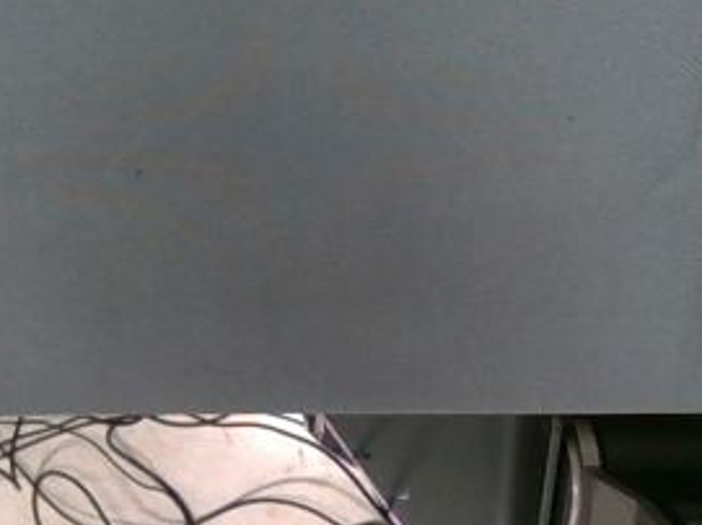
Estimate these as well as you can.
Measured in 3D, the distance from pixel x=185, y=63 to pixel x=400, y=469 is 74.9 centimetres.
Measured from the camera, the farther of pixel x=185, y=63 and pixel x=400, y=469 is pixel x=400, y=469.
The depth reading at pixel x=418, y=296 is 24.6 centimetres.
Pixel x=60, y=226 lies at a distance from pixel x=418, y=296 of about 8.6 centimetres.
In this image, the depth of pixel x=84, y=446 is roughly 129.9 centimetres.
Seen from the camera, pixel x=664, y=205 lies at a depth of 24.0 centimetres.
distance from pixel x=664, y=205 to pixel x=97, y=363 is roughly 14.2 centimetres
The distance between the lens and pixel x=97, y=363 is 25.0 centimetres.
